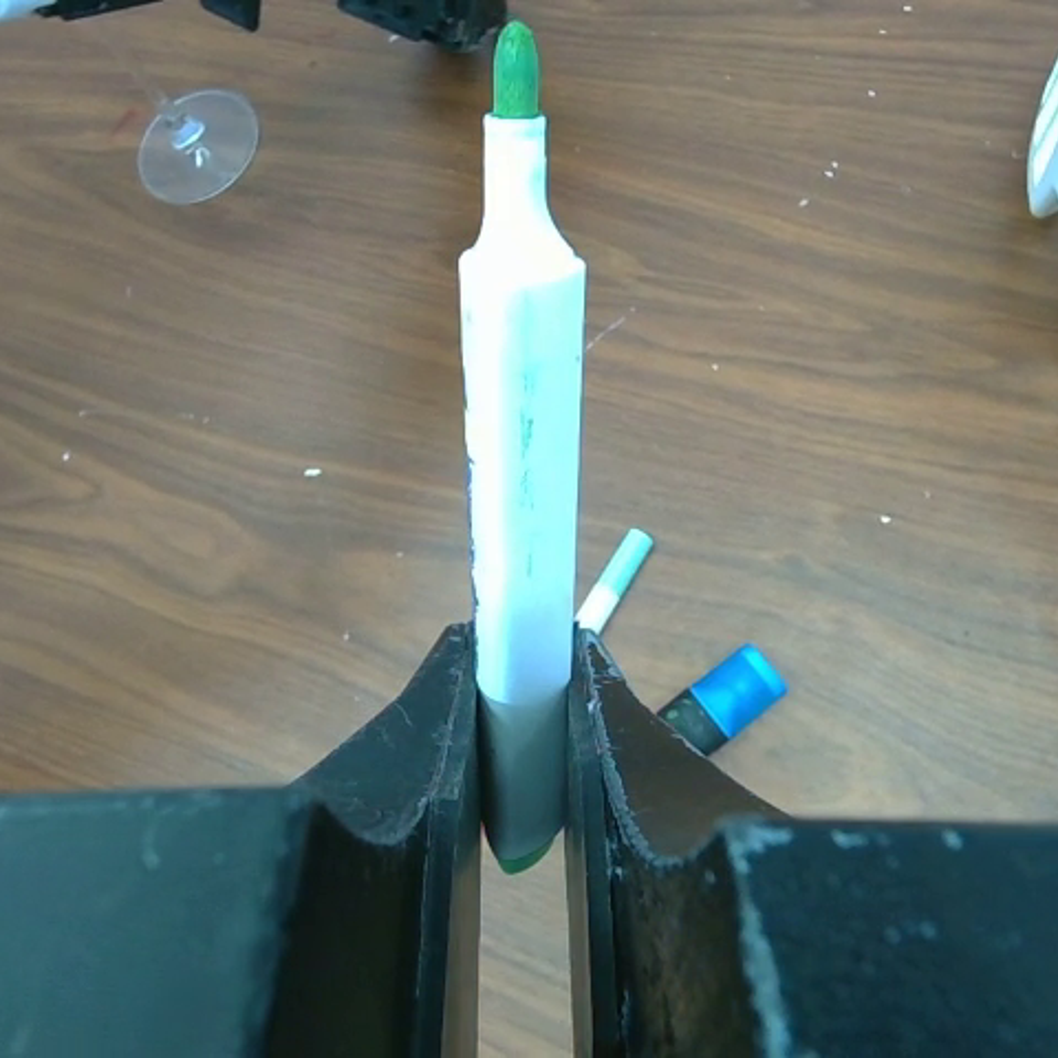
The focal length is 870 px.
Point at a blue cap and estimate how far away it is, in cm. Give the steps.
Position in the image: (743, 684)
Opposite edges: (707, 715), (769, 665)
Apparent size = sqrt((769 - 707)^2 + (715 - 665)^2) = 80 px
Physical size: about 3.3 cm
Depth = focal length * physical size / apparent size = 870 * 3.3 / 80 = 35.9 cm
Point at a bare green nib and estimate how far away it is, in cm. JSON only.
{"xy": [519, 60], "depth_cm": 7.8}
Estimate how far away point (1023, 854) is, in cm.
3.3
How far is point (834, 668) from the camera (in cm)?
36.9
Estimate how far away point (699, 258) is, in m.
0.43
